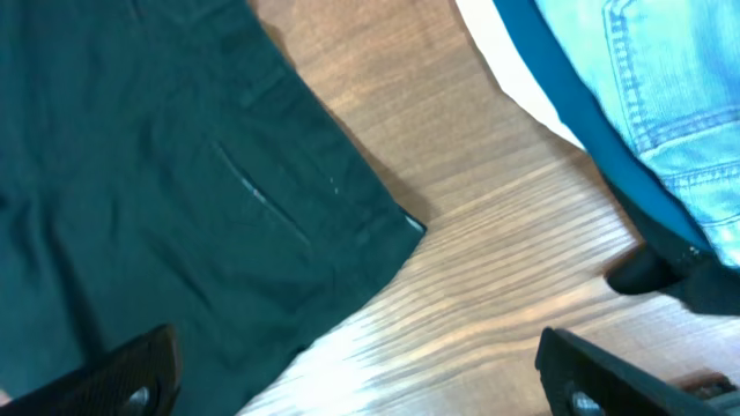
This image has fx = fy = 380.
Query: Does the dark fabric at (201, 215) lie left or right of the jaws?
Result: left
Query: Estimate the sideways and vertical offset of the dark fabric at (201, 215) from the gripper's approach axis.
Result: left: 0.160 m, down: 0.086 m
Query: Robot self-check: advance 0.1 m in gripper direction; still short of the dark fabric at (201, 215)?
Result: yes
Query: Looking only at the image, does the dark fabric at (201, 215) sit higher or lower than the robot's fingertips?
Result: higher
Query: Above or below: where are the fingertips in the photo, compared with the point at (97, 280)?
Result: below
